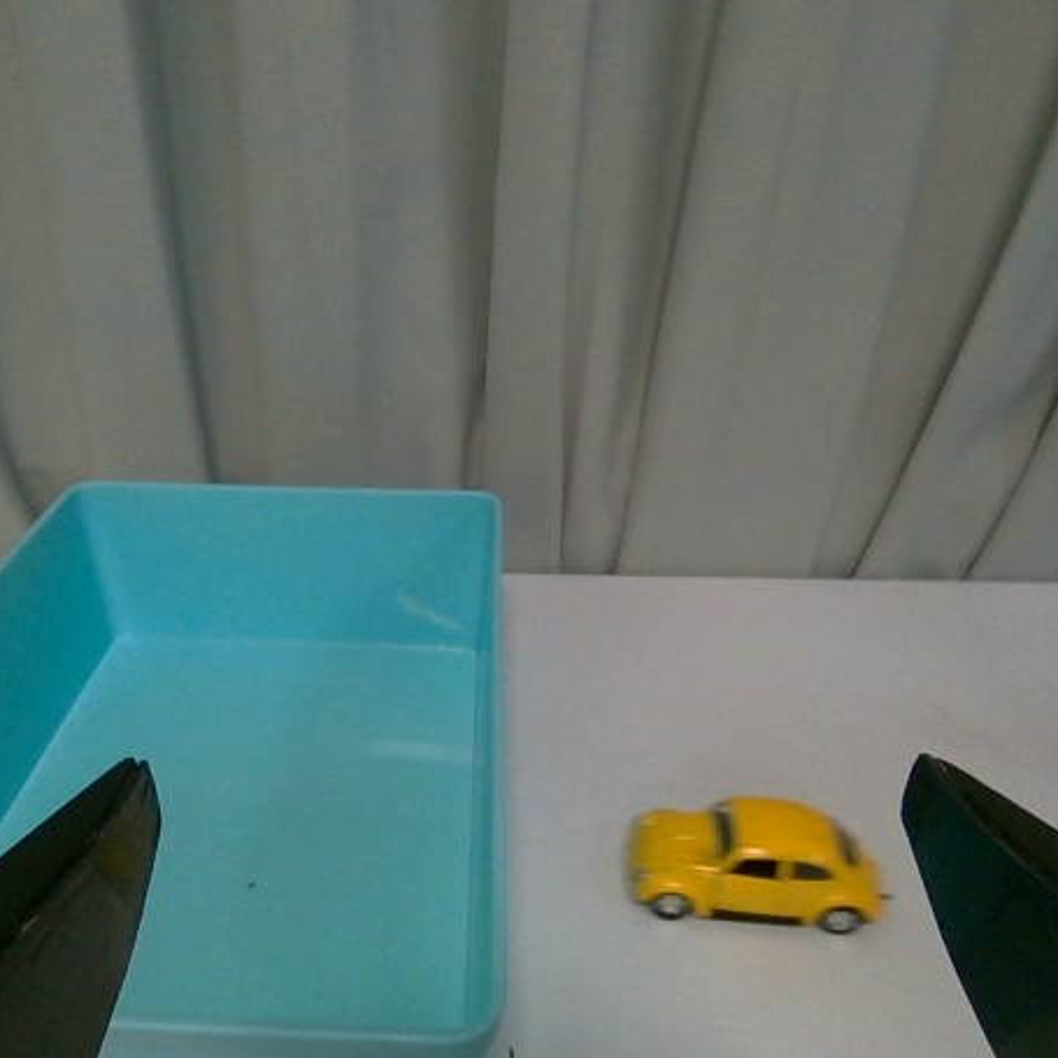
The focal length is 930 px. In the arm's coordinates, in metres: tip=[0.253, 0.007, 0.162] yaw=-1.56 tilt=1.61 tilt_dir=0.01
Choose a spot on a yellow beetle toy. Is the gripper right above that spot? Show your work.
Yellow beetle toy: pixel (759, 863)
Going straight down, the gripper lands: below the image
Error right in the image ≈ 0.129 m
Error up in the image ≈ 0.199 m
Image right, in the arm's axes = (cos(yaw), sin(yaw)) = (cos(-1.56), sin(-1.56)) = (0.011, -1.000)
Image up, in the arm's axes = (-sin(yaw), cos(yaw)) = (1.000, 0.011)
Move = error right · image right + error up · image up = 0.129 · (0.011, -1.000) + 0.199 · (1.000, 0.011) = (0.200, -0.127) m
Goal = tip + move = (0.253, 0.007) + (0.200, -0.127) = (0.453, -0.120) m
Distance to move = √(0.200² + (-0.127)²) = 0.237 m
Lined up (within 0.02 m)? 0.237 ≥ 0.02, so no
